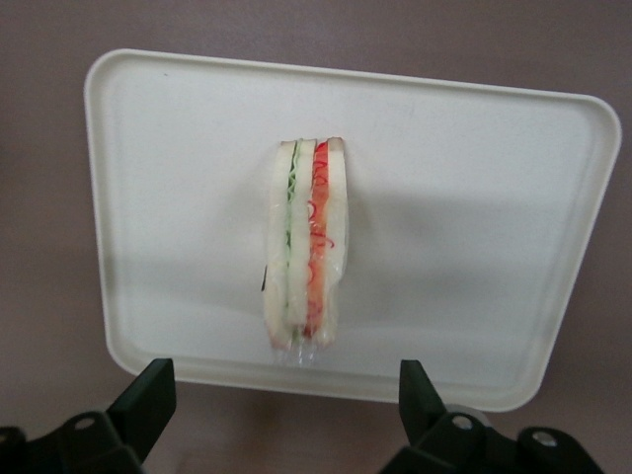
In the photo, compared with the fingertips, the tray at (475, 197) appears higher.
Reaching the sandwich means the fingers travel 0.6 centimetres right, 3.9 centimetres up and 6.5 centimetres forward.
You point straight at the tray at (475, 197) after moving 13.1 centimetres right and 6.4 centimetres up.
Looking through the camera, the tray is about 28.7 centimetres away.
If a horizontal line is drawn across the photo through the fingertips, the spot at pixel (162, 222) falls above it.
